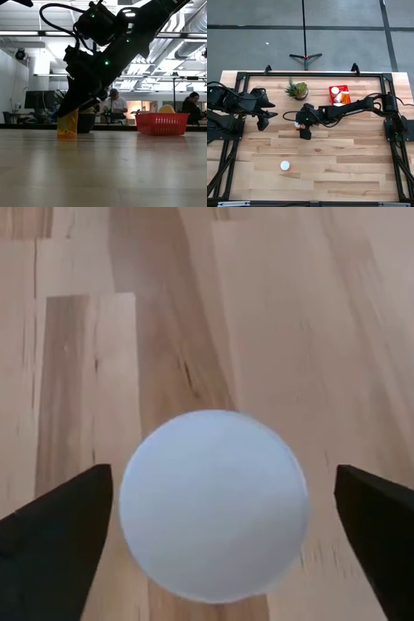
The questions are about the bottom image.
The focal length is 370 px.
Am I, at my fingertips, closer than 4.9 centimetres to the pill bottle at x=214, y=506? yes
